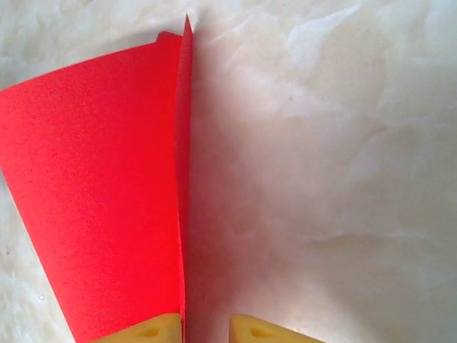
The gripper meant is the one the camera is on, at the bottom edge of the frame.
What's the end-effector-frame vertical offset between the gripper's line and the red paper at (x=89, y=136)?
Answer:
Up by 3.4 cm
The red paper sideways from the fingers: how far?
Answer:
Left by 4.5 cm
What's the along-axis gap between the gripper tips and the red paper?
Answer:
Approximately 6.5 cm
